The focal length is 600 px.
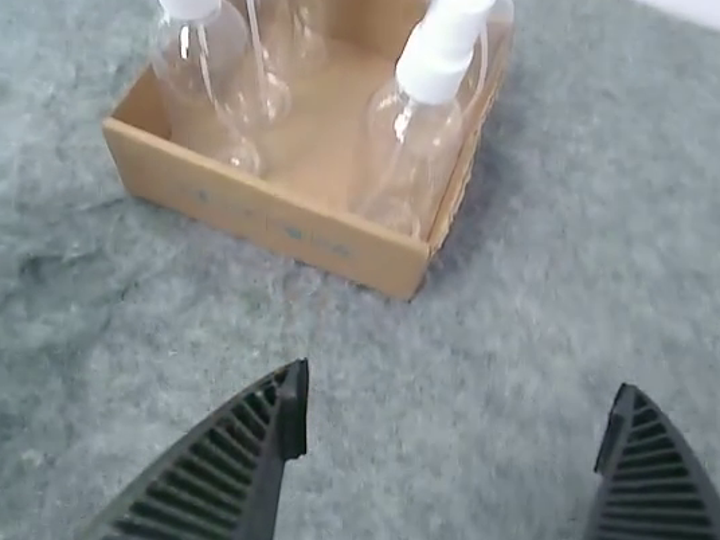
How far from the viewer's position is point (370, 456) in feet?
0.879

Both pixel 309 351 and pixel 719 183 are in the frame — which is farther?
pixel 719 183

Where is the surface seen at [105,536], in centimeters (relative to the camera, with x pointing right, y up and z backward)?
(-3.5, -3.6, -8.3)

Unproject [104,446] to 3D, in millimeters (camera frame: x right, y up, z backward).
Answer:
(-108, -75, -258)

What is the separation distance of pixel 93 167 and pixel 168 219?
0.053 m

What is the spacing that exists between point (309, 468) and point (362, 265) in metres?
0.095

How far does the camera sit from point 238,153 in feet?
1.076

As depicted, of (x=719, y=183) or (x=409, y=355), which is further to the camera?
(x=719, y=183)

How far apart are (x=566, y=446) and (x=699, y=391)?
7.9 cm

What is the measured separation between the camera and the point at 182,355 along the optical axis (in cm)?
28.1

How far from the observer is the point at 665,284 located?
0.325m

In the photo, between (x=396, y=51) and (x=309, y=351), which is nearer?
(x=309, y=351)

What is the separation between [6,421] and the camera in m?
0.260

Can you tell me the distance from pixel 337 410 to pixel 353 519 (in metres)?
0.047

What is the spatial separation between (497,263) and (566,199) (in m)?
0.063

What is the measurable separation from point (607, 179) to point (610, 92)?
73mm

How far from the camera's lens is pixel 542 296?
0.315 metres

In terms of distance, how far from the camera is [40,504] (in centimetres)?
24.6

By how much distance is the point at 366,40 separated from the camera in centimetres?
36.5

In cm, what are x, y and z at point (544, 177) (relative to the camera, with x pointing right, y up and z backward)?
(10.8, 5.4, -35.2)

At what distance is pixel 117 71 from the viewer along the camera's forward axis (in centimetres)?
36.5
